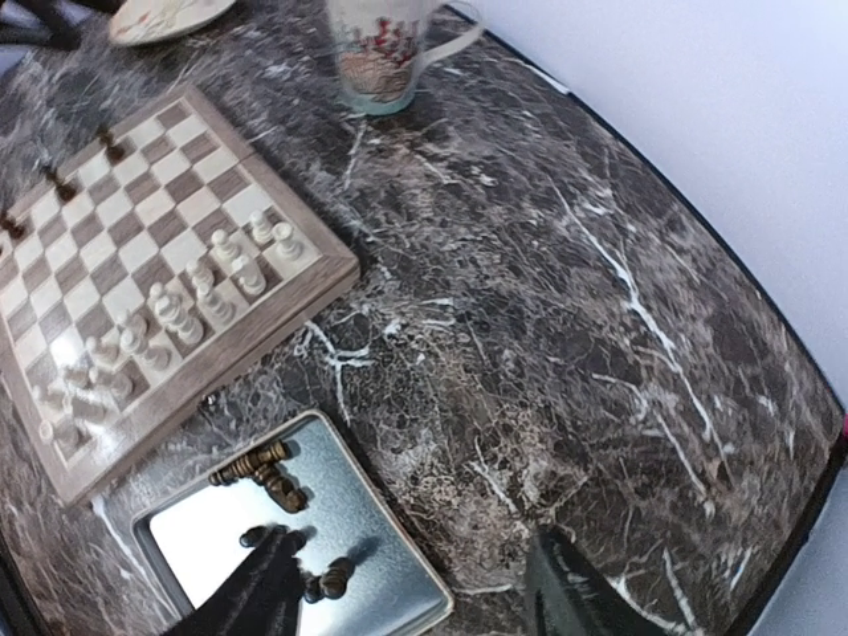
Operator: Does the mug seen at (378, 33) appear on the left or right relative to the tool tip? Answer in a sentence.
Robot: To bring the tool in line with the mug seen at (378, 33), nudge it left.
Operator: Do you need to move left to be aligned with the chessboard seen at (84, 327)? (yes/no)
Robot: Yes.
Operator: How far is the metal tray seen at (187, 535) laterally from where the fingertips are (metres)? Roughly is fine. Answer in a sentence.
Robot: In the left-right direction, the metal tray seen at (187, 535) is displaced from the claw by 0.16 metres left.
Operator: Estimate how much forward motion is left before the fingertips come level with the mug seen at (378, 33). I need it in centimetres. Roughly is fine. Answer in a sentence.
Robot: Along the gripper's pointing direction, the mug seen at (378, 33) lies ahead of the fingertips by 32 centimetres.
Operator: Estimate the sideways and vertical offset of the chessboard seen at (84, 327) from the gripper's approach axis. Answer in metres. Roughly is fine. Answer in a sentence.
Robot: The sideways and vertical offset from the gripper's axis to the chessboard seen at (84, 327) is 0.25 metres left and 0.04 metres down.
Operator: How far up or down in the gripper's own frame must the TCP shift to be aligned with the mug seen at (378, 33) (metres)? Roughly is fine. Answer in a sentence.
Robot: The up/down offset of the mug seen at (378, 33) from the tool axis, in the gripper frame, is 0.16 metres up.
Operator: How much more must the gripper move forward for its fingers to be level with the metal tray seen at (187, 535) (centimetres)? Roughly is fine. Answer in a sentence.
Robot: In the pointing direction, the distance still to close between the jaws and the metal tray seen at (187, 535) is 11 centimetres.
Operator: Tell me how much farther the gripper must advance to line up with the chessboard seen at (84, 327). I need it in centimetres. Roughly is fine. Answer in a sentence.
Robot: In the gripper's forward direction, the gap from the tips to the chessboard seen at (84, 327) measures 19 centimetres.
